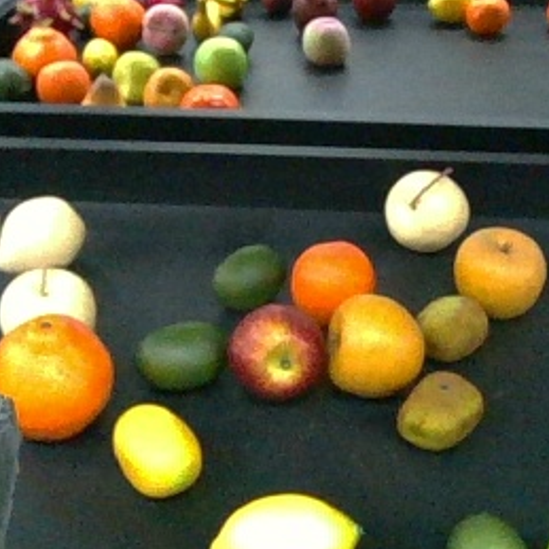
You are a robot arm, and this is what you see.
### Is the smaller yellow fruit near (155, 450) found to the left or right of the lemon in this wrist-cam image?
left

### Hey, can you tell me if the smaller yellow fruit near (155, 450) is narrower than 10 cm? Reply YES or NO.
YES.

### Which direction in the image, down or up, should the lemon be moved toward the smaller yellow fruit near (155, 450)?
up

